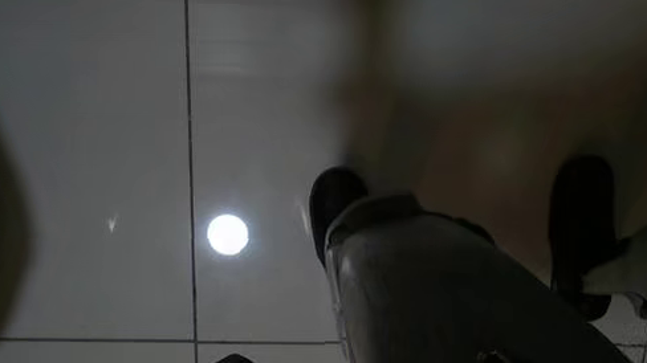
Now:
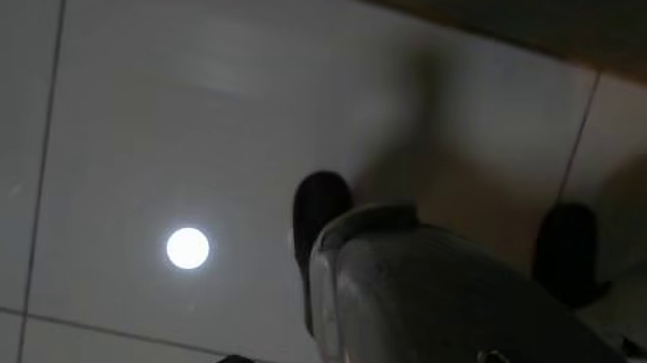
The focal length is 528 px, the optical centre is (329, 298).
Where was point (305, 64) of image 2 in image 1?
[447, 47]
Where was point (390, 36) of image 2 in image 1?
[527, 3]
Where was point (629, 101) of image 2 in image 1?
out of view
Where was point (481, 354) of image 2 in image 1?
on the gripper
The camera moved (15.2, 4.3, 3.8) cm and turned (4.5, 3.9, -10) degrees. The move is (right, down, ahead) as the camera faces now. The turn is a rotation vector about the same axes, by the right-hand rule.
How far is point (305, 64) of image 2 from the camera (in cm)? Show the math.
In image 1: (447, 47)
Lens distortion: small
Without the rotation = (447, 47) rotated by (-4.5, -3.9, 10) degrees = (443, 119)
Disparity in x = 443 − 305 = 138 px
Pixels from centre = 443 − 329 = 114 px
Depth = (focal length × move right − pixels from centre × move ahead) / disparity = (528 × 15.2 − 114 × 3.8) / 138 = (8025.6 − 433.2) / 138 = 7592.4 / 138 = 55.0 cm
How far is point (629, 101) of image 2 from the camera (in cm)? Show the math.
In image 1: out of view, so can't triangulate
Estimated depth ≈ 58.0 cm
